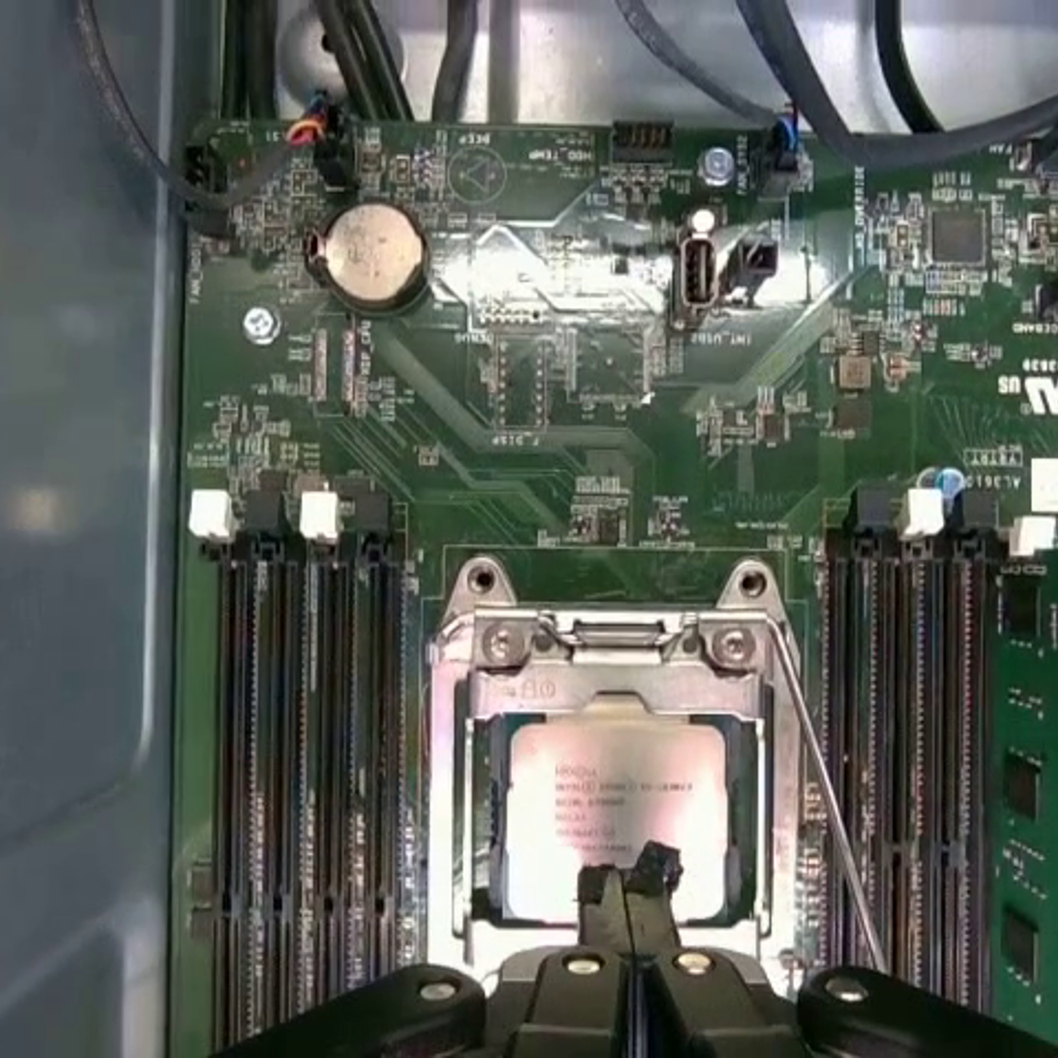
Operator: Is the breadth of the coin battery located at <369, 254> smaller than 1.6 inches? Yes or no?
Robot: yes
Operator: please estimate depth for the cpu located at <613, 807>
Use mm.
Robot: 174 millimeters.
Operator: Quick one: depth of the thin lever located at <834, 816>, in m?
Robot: Around 0.18 meters.
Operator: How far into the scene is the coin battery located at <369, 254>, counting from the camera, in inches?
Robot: Somewhere near 7 inches.
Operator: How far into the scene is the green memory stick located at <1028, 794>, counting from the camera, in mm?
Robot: 164 millimeters or so.
